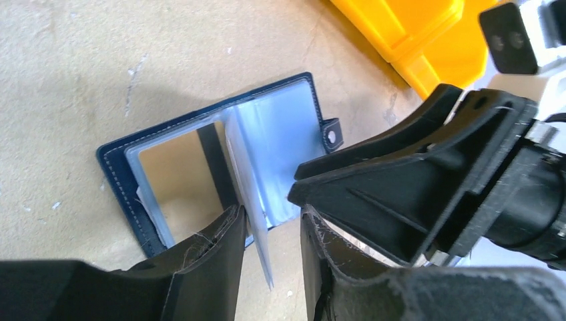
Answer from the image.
(1) Forward gap along the gripper's axis between gripper tips and the yellow plastic tray at pixel (423, 33)?
a: 37.7 centimetres
b: 17.6 centimetres
Solution: b
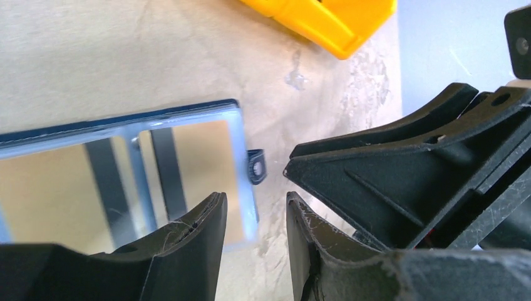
(2) Forward gap along the gripper's axis between gripper tips and the yellow plastic tray at pixel (336, 23)?
a: 17.0 centimetres
b: 24.8 centimetres
Solution: a
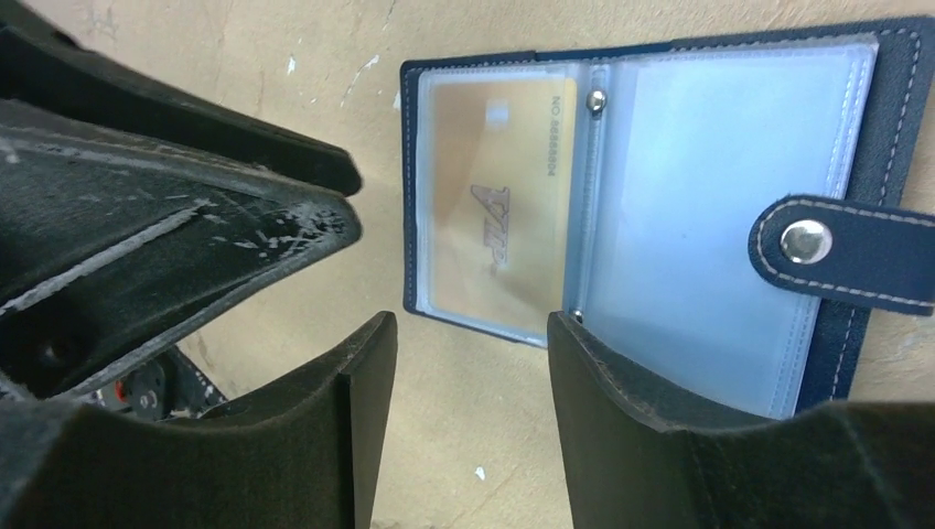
(3) Forward gap along the gripper's axis between gripper tips and the card holder at pixel (602, 160)?
a: 6.8 centimetres
b: 3.8 centimetres
Solution: b
